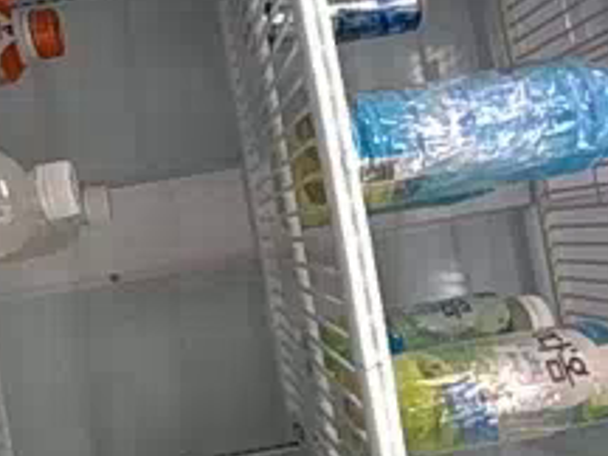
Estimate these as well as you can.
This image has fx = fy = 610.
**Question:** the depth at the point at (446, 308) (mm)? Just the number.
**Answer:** 472

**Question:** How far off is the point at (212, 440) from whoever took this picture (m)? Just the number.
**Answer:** 0.596

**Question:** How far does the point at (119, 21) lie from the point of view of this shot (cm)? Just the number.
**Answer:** 58.3

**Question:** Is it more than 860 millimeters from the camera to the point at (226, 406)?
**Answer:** nope

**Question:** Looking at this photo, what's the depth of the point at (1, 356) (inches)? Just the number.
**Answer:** 22.2

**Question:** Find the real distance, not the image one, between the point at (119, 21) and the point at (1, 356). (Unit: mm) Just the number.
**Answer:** 354

